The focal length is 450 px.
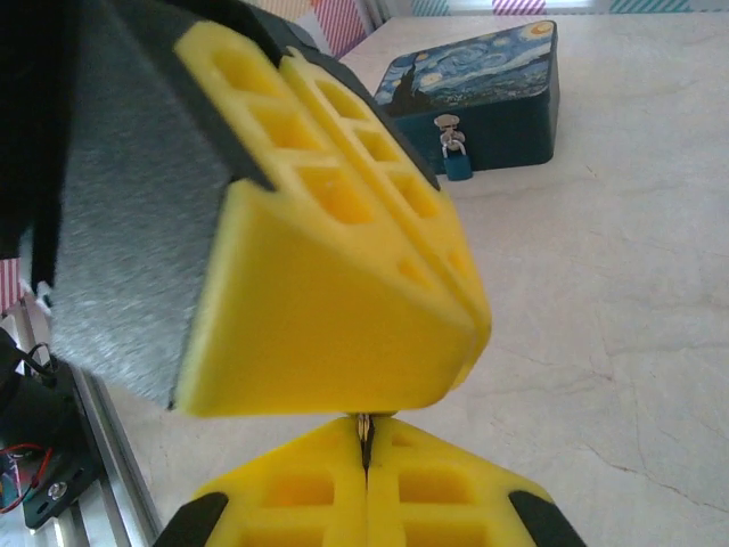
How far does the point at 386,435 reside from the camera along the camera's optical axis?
0.082 m

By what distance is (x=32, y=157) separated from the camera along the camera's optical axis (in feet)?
0.241

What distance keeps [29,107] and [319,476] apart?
74 millimetres

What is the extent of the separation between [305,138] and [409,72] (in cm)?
45.6

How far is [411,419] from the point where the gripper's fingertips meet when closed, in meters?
0.228

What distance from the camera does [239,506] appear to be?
62 mm

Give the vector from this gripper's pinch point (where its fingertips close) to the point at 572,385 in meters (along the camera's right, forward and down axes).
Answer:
(0.133, 0.189, 0.035)

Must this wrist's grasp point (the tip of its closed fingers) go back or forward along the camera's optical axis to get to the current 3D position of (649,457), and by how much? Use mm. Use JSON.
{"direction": "forward", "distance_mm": 149}

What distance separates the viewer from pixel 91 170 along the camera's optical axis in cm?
6.1

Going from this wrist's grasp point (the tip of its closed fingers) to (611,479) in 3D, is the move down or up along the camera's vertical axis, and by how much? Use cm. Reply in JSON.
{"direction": "down", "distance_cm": 7.7}

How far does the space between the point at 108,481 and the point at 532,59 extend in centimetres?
52.0

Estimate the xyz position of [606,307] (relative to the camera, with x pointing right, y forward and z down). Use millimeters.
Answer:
(170, 306, 22)

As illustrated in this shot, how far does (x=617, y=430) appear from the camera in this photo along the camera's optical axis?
256 millimetres

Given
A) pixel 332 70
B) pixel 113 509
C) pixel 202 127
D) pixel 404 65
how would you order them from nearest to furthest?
pixel 202 127 < pixel 332 70 < pixel 113 509 < pixel 404 65

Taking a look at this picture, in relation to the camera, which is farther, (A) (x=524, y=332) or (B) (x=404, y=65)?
(B) (x=404, y=65)

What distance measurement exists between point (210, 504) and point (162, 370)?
20 mm

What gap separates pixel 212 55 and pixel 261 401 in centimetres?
4.7

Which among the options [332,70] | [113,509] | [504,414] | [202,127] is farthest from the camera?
[113,509]

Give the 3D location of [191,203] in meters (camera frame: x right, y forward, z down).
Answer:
(-0.020, 0.053, -0.008)

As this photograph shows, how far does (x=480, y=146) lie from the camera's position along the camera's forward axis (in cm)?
42.2

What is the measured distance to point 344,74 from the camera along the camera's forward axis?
0.095 m

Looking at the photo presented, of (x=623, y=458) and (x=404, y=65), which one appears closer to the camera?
(x=623, y=458)

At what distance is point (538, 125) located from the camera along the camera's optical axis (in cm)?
38.8

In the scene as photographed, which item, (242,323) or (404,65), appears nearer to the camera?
(242,323)

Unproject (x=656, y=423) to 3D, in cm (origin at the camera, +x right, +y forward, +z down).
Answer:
(16.9, 25.1, 8.4)

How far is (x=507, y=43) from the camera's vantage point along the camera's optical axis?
431mm
